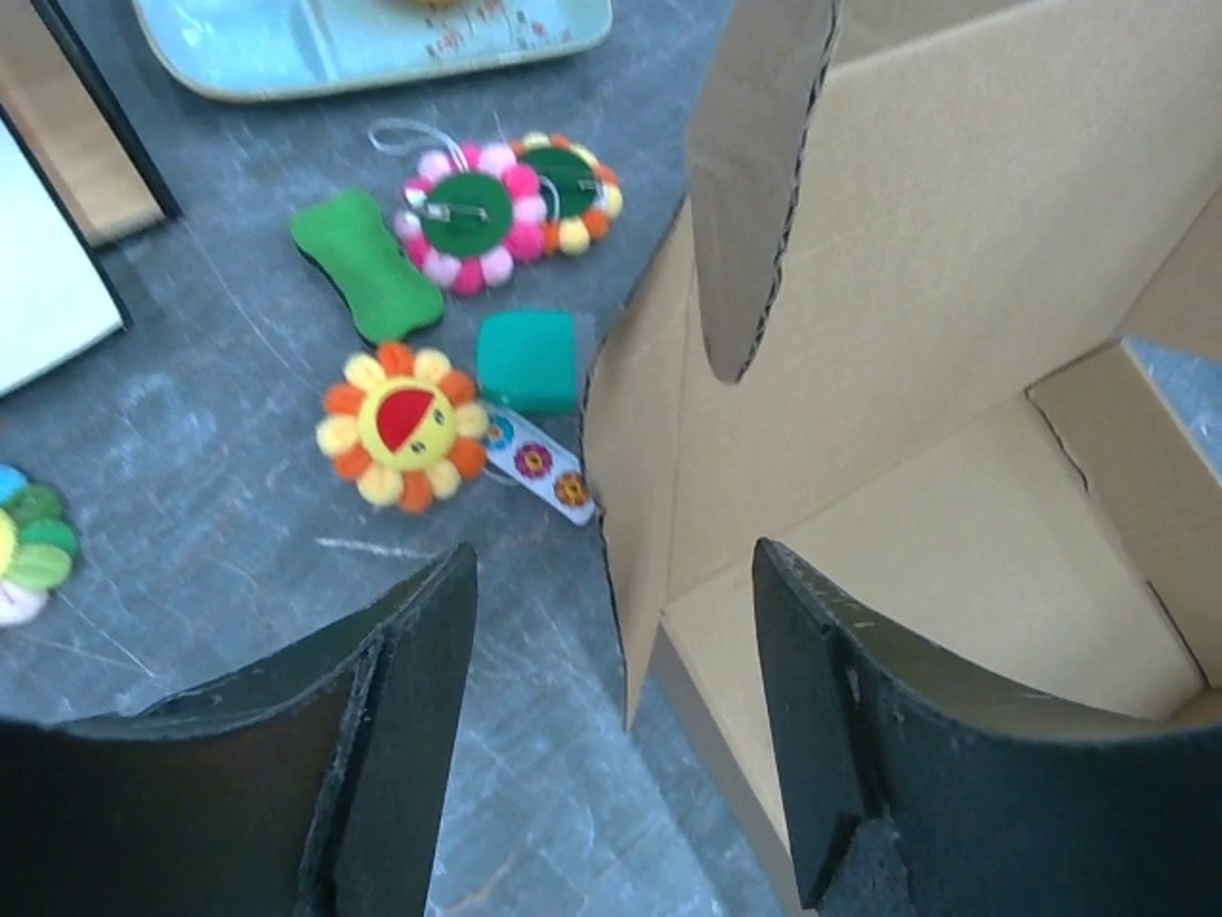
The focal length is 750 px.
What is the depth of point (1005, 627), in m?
0.361
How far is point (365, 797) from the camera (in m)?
0.085
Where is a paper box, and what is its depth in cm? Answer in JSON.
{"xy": [969, 476], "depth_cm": 38.0}
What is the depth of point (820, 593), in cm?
11.2
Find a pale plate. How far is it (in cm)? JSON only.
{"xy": [231, 48], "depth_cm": 34.3}
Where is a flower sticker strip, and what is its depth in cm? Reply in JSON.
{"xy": [401, 430], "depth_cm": 30.4}
